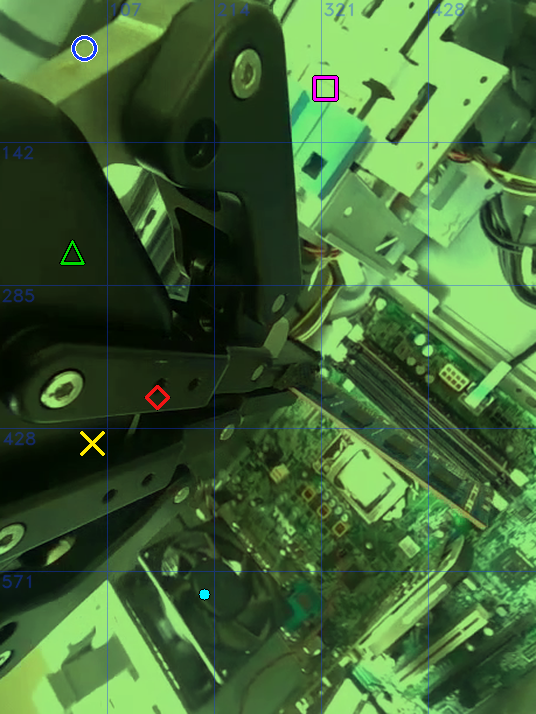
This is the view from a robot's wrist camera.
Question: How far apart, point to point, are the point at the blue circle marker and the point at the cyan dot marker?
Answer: around 31.3 cm

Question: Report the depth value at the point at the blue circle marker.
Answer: around 6.5 cm

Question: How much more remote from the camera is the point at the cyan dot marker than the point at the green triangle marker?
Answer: around 24.2 cm

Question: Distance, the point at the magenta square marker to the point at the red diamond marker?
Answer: around 21.2 cm

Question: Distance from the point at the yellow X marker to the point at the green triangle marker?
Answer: around 3.6 cm

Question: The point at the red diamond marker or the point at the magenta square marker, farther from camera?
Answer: the point at the magenta square marker

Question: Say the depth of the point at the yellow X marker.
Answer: around 8.2 cm

